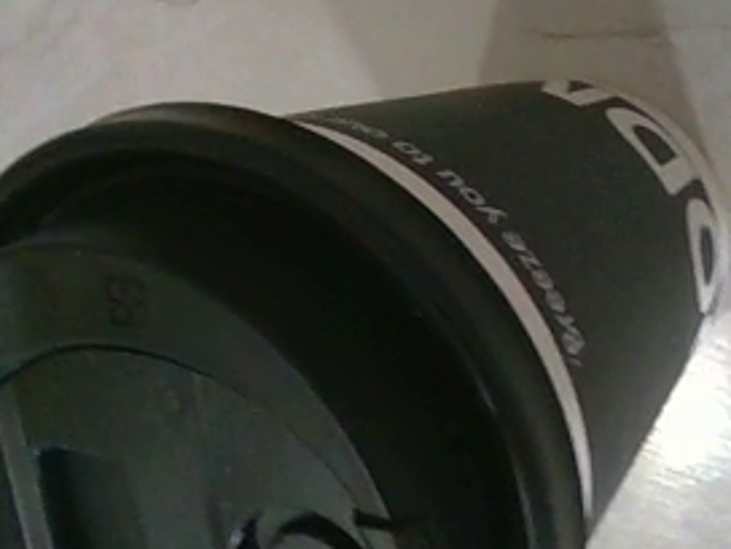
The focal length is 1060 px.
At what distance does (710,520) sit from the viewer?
0.718 ft

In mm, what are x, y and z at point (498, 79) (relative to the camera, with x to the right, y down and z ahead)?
(27, -39, 217)

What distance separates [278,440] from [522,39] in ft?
0.44

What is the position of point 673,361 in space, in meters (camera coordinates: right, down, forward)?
(0.047, 0.013, 0.157)

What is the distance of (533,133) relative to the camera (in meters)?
0.15

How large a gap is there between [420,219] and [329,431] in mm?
24

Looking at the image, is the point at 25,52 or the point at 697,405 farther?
the point at 25,52

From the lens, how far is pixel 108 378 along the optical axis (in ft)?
0.36

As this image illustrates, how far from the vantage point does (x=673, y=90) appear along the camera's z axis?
0.20 m

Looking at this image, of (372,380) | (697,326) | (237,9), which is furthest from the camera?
(237,9)

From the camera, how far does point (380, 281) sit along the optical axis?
10.6 cm

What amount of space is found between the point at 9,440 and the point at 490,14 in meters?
0.13

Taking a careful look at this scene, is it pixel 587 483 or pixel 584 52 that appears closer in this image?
pixel 587 483

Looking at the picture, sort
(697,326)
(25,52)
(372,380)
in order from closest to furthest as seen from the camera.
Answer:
(372,380) < (697,326) < (25,52)

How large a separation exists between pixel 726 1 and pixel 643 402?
87 millimetres

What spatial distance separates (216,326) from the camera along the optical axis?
0.10m

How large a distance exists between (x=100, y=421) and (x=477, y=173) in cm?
5.0

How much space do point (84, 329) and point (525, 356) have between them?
0.144ft

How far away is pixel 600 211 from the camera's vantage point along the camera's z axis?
14.2cm

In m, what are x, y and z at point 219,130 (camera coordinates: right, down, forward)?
(-0.015, -0.014, 0.110)

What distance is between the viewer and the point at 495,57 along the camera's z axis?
0.22 metres

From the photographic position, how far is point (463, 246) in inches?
4.22
